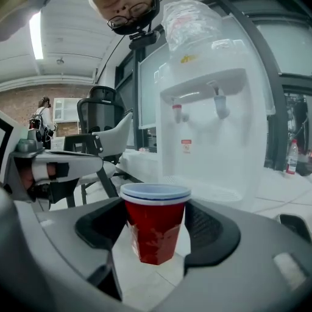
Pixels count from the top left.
Depth ordering question: the red cup near (155, 229) in front of the point at (105, 120) relative to the camera? -> Yes.
Find out if the tap near (177, 111) is farther than 10 centimetres from the camera -> Yes.
Please compute the straight-line distance between the red cup near (155, 229) and the tap near (177, 111). -> 24.5 centimetres.
Which is the more distant of the point at (216, 121) and the point at (119, 164)? -> The point at (119, 164).
Estimate the camera's range to the point at (153, 221). -> 6.6 centimetres.
What's the camera depth reading for the point at (187, 96)? -> 23.6 centimetres.
What's the distance to the point at (151, 171) from the camera position? -> 93.4 centimetres.
